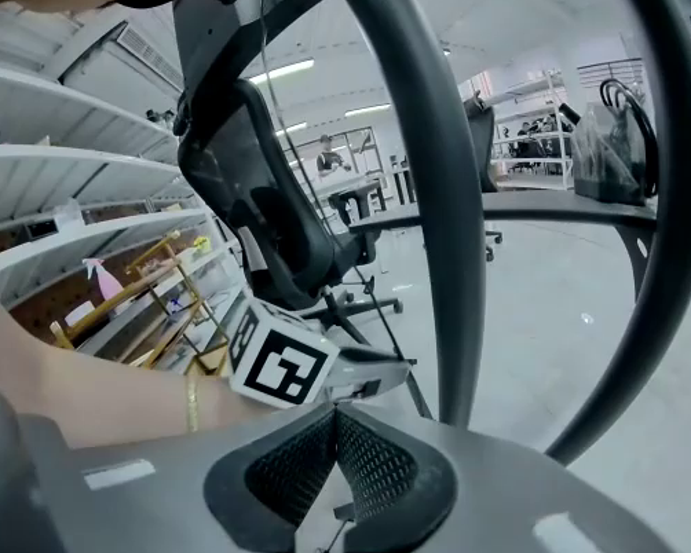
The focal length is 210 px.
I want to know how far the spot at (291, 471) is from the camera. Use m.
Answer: 0.060m
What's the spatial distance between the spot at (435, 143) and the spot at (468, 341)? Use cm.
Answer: 16.5cm
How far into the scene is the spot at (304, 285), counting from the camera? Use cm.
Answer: 65.4cm
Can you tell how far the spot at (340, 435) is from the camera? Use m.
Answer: 0.087m
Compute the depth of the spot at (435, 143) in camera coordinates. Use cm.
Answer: 12.2cm
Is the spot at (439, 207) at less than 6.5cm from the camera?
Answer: no
